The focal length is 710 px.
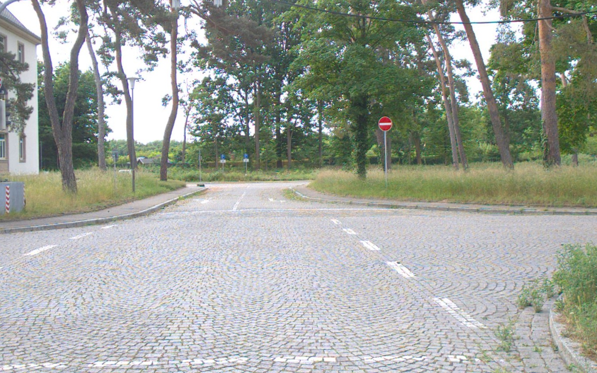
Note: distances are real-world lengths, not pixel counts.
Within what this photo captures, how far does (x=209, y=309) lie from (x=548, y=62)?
21556 mm

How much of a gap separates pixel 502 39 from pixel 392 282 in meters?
19.6

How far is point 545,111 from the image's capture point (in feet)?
94.3

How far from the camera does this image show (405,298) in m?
8.15

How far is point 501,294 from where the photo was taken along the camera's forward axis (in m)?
8.35

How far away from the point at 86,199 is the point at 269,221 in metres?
10.3

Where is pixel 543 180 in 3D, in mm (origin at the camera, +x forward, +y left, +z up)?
(25110, -8570, 212)

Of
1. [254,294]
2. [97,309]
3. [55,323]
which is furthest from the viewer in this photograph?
[254,294]

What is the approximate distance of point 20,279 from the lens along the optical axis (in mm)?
9791

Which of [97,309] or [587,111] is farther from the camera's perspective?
[587,111]

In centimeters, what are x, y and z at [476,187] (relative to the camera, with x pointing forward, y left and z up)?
(2655, -659, -4)

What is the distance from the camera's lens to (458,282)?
9254mm

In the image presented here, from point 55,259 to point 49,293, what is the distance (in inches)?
134

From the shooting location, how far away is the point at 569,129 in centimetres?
3709

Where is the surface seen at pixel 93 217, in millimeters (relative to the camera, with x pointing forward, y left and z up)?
(22268, 6458, -933)

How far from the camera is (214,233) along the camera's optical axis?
15832mm

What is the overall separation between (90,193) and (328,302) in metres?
21.9

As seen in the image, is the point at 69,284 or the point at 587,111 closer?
the point at 69,284

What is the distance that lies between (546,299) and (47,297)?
5795 millimetres

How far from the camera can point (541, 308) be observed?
7493mm

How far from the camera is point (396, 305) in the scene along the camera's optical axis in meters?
7.70

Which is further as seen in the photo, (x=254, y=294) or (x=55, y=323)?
(x=254, y=294)

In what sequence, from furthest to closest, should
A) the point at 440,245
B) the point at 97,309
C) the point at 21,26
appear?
the point at 21,26 > the point at 440,245 > the point at 97,309
